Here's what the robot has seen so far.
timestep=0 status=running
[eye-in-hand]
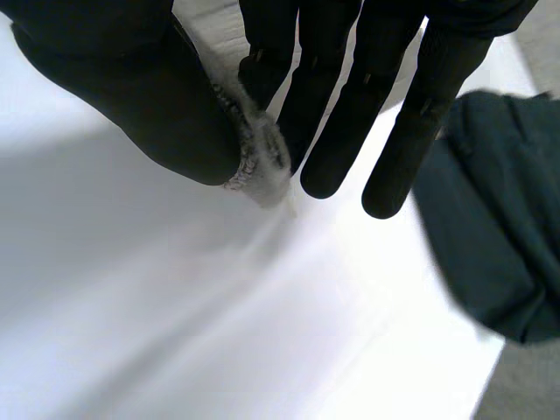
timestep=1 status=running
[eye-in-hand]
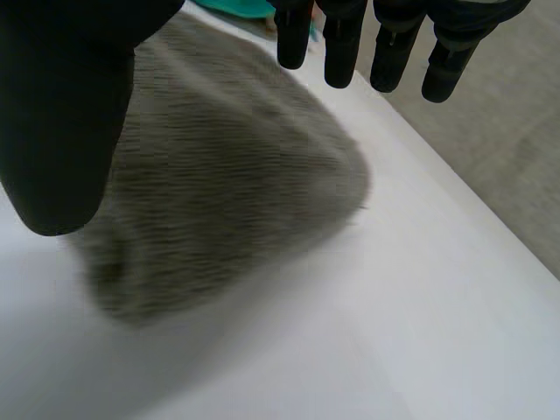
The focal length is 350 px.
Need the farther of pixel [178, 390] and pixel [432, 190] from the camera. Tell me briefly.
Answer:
Pixel [432, 190], it's more distant.
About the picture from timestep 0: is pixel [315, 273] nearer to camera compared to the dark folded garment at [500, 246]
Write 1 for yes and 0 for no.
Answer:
1
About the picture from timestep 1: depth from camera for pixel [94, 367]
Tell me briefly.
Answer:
Looks like 13.5 cm.
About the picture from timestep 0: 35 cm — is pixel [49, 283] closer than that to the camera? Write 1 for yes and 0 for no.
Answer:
1
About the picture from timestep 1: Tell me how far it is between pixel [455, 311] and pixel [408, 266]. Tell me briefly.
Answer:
Approximately 5.4 cm.
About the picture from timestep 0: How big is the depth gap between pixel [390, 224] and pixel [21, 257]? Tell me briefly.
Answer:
by 13.6 cm
